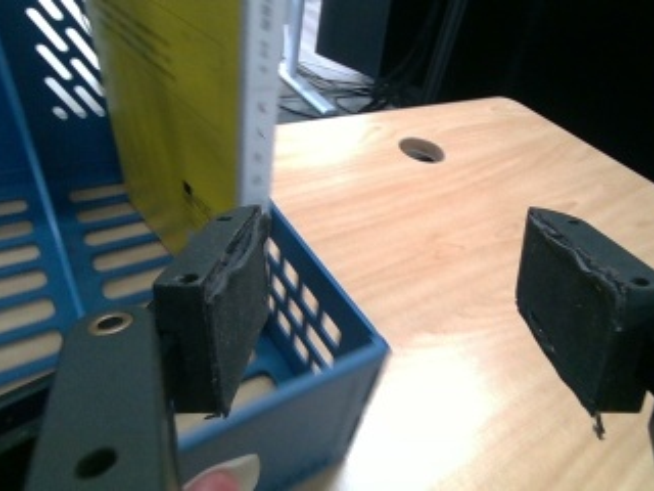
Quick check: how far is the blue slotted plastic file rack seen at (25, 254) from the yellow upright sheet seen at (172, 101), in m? Straight line: 0.147 m.
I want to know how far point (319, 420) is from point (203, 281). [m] Roughly 0.106 m in a straight line.
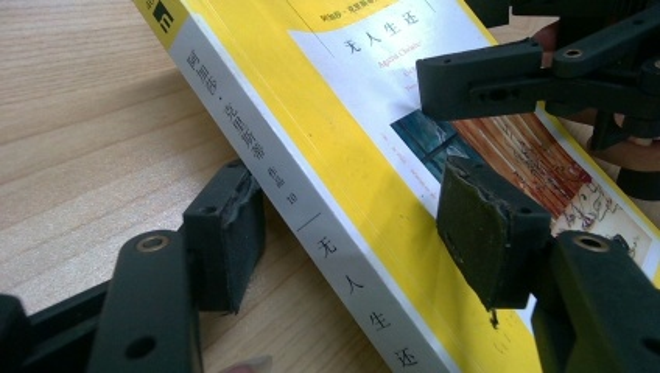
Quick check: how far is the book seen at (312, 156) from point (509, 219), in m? Straight line: 0.046 m.
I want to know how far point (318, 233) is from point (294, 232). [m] Roughly 0.007 m in a straight line.
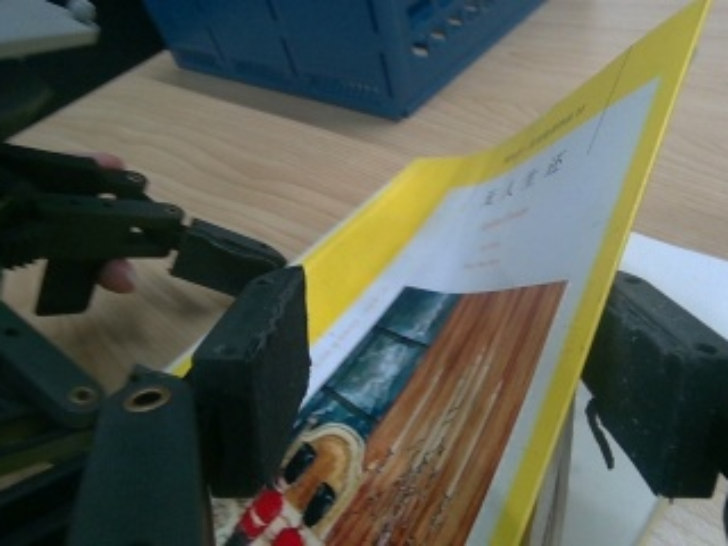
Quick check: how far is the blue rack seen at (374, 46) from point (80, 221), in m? Straight line: 0.164 m.
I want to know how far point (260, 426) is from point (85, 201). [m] Roughly 0.139 m in a straight line.
